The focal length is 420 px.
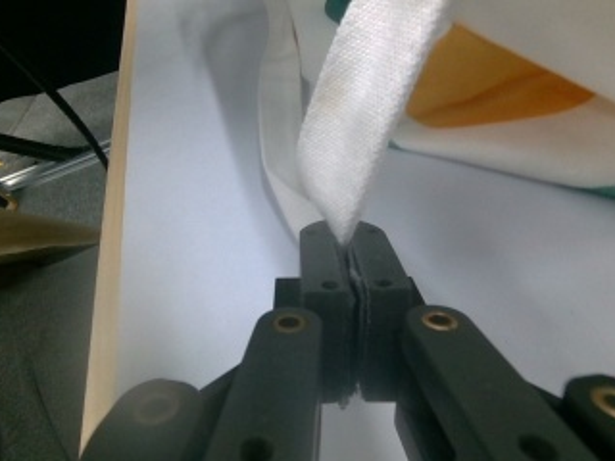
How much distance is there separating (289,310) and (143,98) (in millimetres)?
251

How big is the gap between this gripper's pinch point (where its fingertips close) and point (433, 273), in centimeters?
6.7

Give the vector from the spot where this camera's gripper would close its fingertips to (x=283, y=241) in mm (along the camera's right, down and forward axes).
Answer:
(-18, -2, 77)

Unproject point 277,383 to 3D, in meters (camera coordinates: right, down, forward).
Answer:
(-0.004, 0.021, 0.056)

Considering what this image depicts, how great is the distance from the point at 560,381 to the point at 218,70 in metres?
0.25

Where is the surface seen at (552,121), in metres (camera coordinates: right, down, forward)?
(0.107, -0.047, 0.183)

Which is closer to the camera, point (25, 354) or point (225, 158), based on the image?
point (225, 158)

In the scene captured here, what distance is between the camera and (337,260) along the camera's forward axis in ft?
0.30

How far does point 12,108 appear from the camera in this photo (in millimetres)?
1615

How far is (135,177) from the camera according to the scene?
0.778ft

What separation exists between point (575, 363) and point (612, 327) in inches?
0.72

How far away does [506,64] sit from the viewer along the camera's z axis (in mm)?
178

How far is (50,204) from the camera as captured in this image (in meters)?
1.26

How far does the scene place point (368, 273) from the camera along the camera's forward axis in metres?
0.08

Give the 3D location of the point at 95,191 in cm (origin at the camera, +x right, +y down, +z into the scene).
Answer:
(-64.0, -11.9, 124.6)

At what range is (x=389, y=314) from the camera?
78 millimetres

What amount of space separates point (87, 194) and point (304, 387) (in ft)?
4.48

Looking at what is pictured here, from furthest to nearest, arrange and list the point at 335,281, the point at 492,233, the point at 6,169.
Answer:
the point at 6,169
the point at 492,233
the point at 335,281

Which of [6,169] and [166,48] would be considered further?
[6,169]

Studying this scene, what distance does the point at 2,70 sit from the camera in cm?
124.5

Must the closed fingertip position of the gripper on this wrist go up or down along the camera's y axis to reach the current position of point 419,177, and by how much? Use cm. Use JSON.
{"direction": "up", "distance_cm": 3.0}

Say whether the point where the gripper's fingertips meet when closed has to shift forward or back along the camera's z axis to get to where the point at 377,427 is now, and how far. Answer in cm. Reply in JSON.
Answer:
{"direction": "forward", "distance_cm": 2.7}

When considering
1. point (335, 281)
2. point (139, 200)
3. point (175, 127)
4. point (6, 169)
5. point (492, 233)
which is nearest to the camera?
point (335, 281)

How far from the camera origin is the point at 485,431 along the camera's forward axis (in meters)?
0.05

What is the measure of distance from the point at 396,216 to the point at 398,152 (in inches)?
1.43

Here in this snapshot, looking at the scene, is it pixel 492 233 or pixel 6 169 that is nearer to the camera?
pixel 492 233

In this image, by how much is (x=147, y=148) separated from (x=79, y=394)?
6.55 inches
